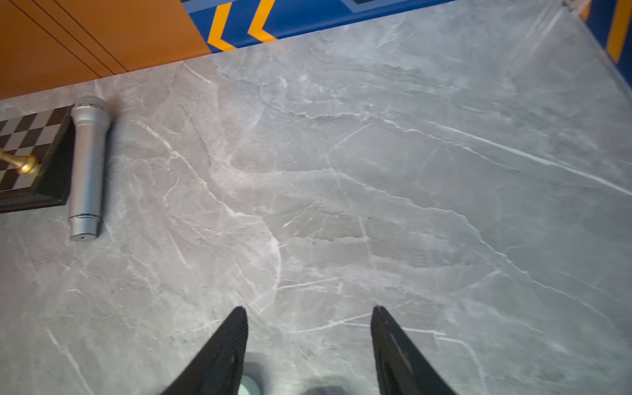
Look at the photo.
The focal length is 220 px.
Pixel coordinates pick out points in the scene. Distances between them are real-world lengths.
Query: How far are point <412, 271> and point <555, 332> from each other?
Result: About 10.8 centimetres apart.
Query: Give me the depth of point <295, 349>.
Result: 20.9 centimetres.
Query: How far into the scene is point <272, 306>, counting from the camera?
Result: About 22.7 centimetres from the camera.
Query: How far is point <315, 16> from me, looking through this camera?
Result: Close to 38.2 centimetres.
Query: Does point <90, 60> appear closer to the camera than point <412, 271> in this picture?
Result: No.
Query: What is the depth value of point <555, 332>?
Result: The camera is 17.6 centimetres from point <555, 332>.
